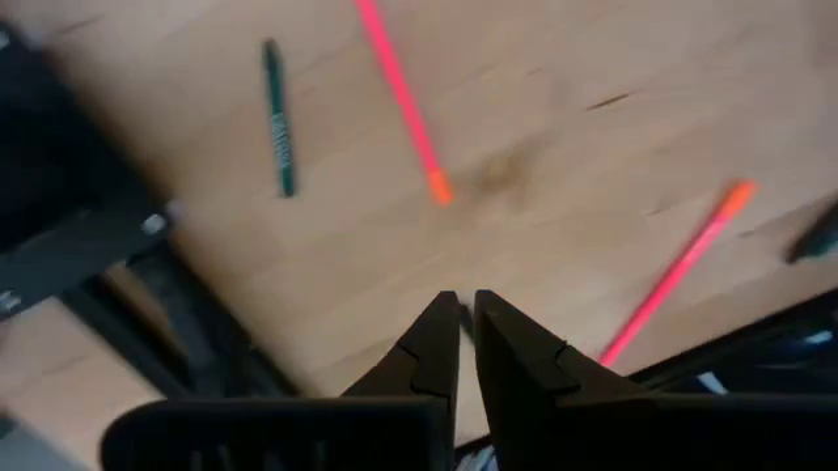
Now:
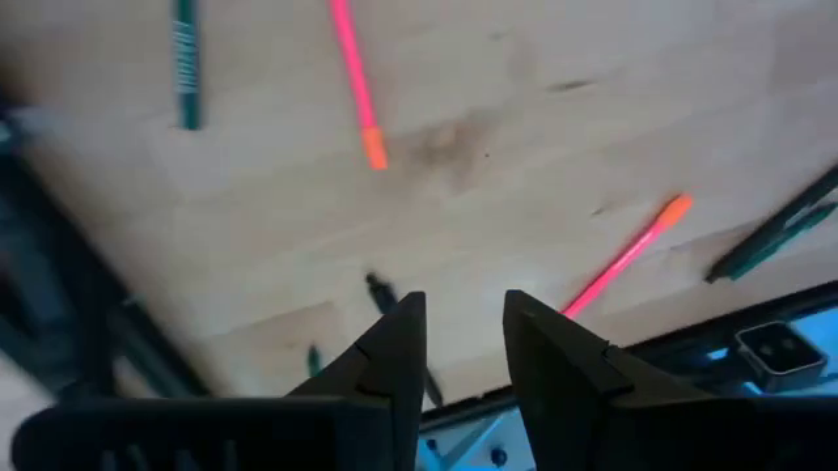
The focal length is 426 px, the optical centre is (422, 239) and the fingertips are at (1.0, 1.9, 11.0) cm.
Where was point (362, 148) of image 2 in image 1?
[428, 189]
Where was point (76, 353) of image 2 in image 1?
[224, 393]
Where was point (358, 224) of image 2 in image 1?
[432, 254]
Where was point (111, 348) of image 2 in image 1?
[247, 388]
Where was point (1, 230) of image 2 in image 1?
[164, 298]
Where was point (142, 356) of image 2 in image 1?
[267, 392]
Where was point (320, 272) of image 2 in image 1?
[403, 301]
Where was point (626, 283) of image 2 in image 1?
[699, 275]
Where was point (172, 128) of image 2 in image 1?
[274, 198]
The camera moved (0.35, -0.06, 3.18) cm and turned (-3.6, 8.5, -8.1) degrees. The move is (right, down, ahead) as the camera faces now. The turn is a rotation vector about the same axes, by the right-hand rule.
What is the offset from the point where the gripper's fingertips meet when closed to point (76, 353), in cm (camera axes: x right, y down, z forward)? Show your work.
In image 1: (224, 393)
Lens distortion: small
Without the rotation = (224, 393) rotated by (3.6, -8.5, 8.1) degrees = (126, 340)
Shift in x = 126 - 76 = 50 px
Pixels from centre = 126 - 422 = -296 px
Depth = (focal length · move right - pixels from centre · move ahead) / shift = (426 · 0.35 - (-296) · 3.18) / 50 = (149.1 - (-941.28)) / 50 = 1090.38 / 50 = 21.8 cm
Right of the camera ≈ -18.0 cm
Down from the camera ≈ 5.9 cm
Offset = (right, down, depth) - fingertips = (-18.0, 5.9, 21.8) - (1.0, 1.9, 11.0) = (-19.0, 4.0, 10.8) cm
Between the fingers? no
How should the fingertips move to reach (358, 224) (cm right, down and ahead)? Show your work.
In image 1: (432, 254)
Lens distortion: small, but there's too little parallax to triangulate reliably
Depth ≈ 26.3 cm
Right of the camera = (x - centre x) · depth / focal length = (358 - 422) · 26.3 / 426 = -4.0 cm
Down from the camera = (y - centre y) · depth / focal length = (224 - 239) · 26.3 / 426 = -0.9 cm
Offset = (right, down, depth) - fingertips = (-4.0, -0.9, 26.3) - (1.0, 1.9, 11.0) = (-5.0, -2.8, 15.3) cm
Between the fingers? no
